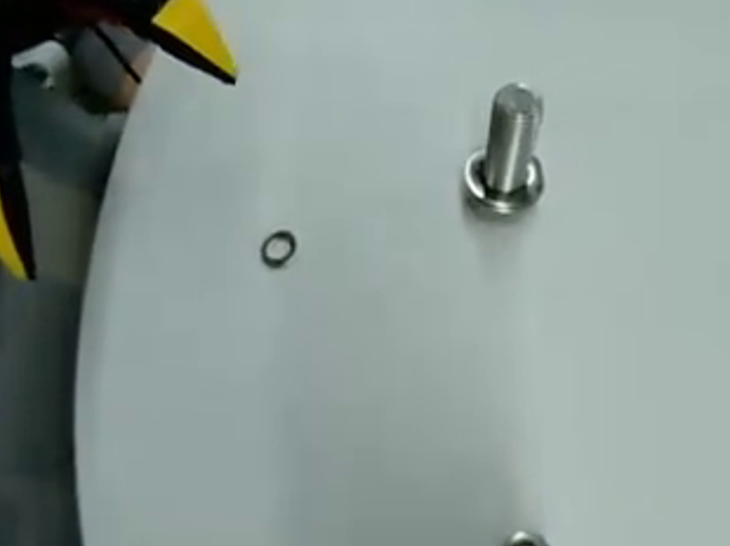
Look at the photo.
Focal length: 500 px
What's the distance between the spot at column 297, row 342 and the spot at column 307, row 3? Give it in cm. Answer in JSON. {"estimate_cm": 25}
what depth is the spot at column 721, row 304 at
Give it in cm. Answer in JSON. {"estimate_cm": 19}
Distance, the spot at column 344, row 490 to the spot at column 335, row 191? Give it in cm. Answer in JSON. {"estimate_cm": 14}
How far back from the lens is the spot at column 307, row 3? Give it in cm. Answer in JSON. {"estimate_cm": 33}
Estimate how far from the lens the spot at column 611, row 38 is. Give it in cm. Answer in JSON. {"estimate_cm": 27}
How far is the spot at column 721, row 304 from the spot at column 434, row 288? Give it in cm. Answer in JSON. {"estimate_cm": 14}
Need depth of the spot at column 344, row 490 from the camera. Give it in cm. Answer in JSON. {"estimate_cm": 19}
Find the depth of the spot at column 434, row 288. Give it in cm. Answer in JSON. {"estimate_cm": 21}
